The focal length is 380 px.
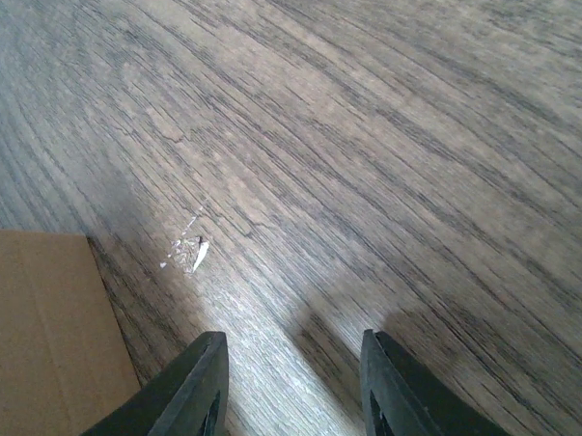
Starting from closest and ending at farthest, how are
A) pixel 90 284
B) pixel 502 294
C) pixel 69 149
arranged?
1. pixel 502 294
2. pixel 90 284
3. pixel 69 149

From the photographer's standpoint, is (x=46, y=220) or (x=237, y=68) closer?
(x=237, y=68)

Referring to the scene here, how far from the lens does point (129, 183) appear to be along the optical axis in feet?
0.47

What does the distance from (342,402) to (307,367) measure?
0.043 feet

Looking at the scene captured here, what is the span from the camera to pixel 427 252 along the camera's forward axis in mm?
94

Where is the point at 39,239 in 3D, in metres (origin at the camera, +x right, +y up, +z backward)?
(-0.089, -0.008, -0.131)

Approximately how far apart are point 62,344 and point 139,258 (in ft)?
0.12

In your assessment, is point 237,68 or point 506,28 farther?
point 237,68

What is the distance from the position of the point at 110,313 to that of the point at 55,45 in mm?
128

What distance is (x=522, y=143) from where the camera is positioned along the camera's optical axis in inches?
3.35

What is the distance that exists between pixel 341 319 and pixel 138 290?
80mm

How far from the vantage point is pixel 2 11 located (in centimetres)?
19.7

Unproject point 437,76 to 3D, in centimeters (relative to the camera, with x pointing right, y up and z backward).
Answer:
(3.7, 3.6, -9.4)

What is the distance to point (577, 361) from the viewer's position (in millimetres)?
79

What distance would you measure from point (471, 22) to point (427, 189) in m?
0.04

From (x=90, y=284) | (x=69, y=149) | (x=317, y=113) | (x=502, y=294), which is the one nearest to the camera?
(x=502, y=294)

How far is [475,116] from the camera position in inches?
3.54

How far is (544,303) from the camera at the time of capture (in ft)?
0.27

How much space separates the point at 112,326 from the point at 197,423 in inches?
3.18

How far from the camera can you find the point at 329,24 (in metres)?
0.11

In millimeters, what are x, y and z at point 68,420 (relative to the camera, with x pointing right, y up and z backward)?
(-63, -57, -105)

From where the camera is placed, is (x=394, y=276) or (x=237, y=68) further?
(x=237, y=68)

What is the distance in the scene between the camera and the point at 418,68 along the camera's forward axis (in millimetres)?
97
